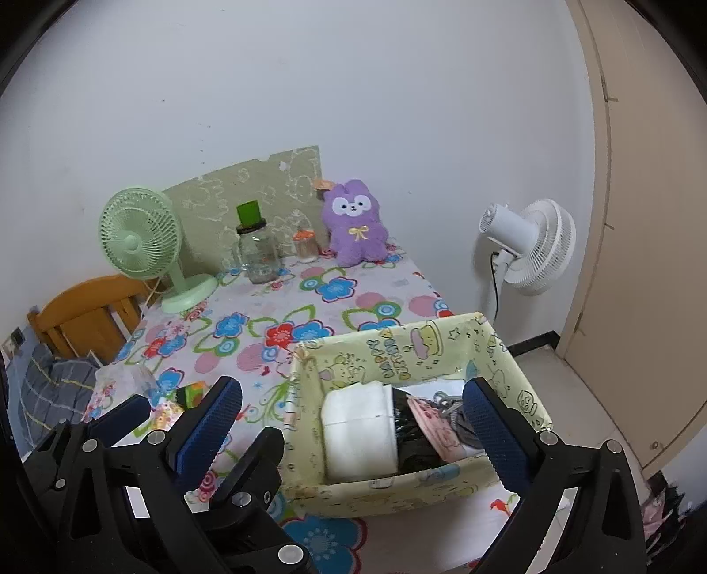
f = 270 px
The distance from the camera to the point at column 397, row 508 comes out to 0.173 m.
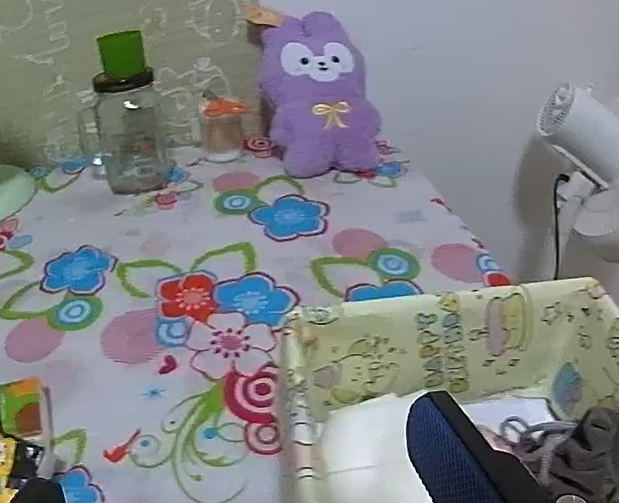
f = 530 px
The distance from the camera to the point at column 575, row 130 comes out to 0.657 m.
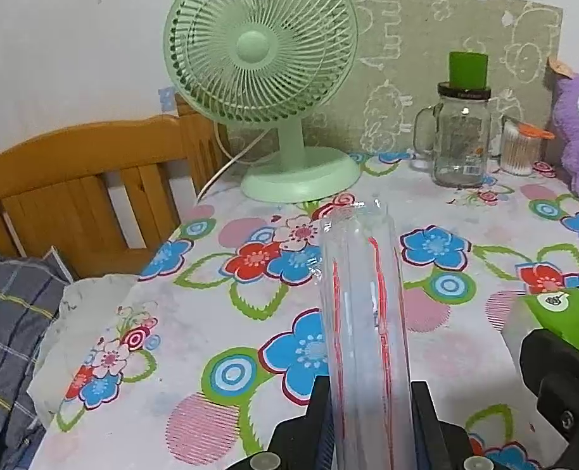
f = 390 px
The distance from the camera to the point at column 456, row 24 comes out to 0.502 m.
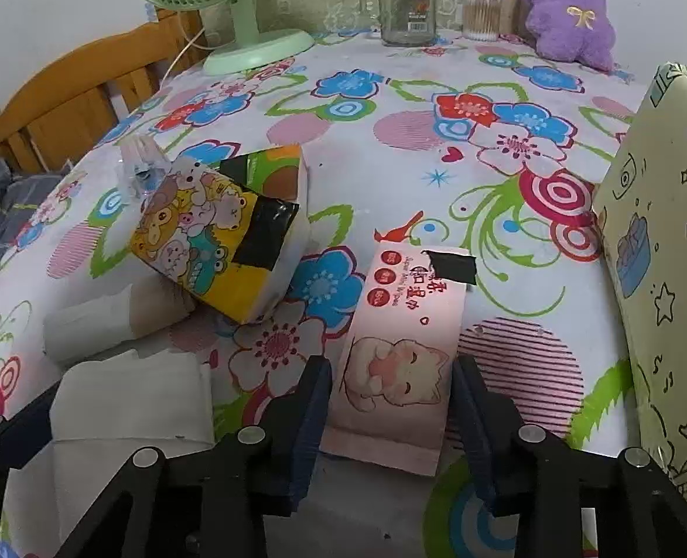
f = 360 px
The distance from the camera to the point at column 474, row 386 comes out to 0.095 m.
